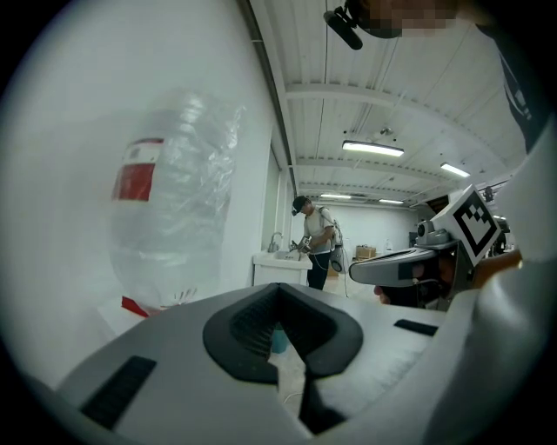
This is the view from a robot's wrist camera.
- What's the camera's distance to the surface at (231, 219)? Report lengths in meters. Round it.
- Approximately 0.8m.
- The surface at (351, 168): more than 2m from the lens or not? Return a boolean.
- True
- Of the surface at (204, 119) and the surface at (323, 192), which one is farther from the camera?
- The surface at (323, 192).
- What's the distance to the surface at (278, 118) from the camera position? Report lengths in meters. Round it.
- Approximately 1.9m.
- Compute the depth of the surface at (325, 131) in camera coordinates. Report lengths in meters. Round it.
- Approximately 2.1m.
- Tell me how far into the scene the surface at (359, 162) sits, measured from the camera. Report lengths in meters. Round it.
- Approximately 2.9m.
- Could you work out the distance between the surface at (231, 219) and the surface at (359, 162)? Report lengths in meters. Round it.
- Approximately 3.5m.
